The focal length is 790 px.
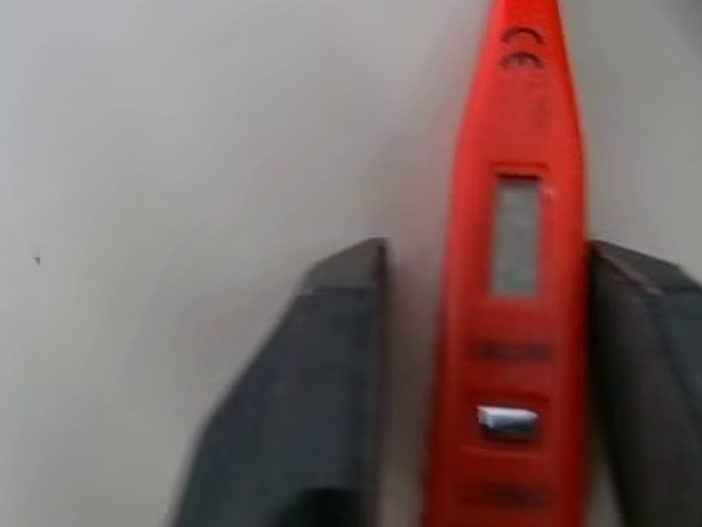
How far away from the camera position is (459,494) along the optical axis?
8.4 cm

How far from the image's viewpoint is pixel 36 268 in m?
0.107

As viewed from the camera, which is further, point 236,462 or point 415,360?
point 415,360

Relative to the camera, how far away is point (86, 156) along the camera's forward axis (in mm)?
112

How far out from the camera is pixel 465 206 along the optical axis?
95mm

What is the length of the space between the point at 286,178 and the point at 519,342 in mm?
39

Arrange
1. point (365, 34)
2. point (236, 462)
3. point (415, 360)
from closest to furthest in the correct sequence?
point (236, 462), point (415, 360), point (365, 34)

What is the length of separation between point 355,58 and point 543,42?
2.6 cm

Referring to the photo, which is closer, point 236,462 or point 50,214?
point 236,462

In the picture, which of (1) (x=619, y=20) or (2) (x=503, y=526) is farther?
(1) (x=619, y=20)

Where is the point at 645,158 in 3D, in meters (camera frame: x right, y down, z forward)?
(0.038, -0.014, 0.100)

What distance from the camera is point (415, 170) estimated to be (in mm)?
102

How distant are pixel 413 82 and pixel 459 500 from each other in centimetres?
5.5

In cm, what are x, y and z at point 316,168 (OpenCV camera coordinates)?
(-0.4, -1.3, 10.6)

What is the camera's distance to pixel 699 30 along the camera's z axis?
108 millimetres

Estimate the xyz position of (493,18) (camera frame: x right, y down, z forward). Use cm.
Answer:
(2.0, -3.4, 10.6)

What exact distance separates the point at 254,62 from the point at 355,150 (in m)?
0.022

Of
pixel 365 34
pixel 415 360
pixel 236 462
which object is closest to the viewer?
pixel 236 462

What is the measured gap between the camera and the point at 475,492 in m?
0.084

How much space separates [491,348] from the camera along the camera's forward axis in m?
0.088

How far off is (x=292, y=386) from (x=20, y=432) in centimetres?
4.6

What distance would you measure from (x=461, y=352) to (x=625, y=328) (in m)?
0.020

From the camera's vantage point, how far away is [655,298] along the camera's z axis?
0.071 metres
